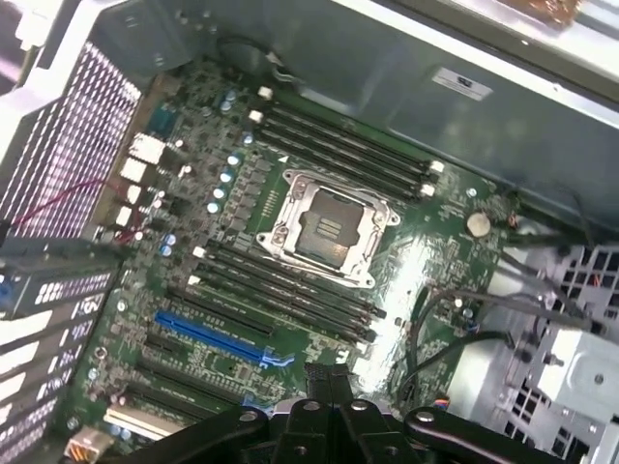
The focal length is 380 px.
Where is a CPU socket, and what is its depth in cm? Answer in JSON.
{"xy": [332, 222], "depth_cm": 31.1}
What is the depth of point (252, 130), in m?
0.306
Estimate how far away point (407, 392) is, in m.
0.309
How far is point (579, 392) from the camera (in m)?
0.238
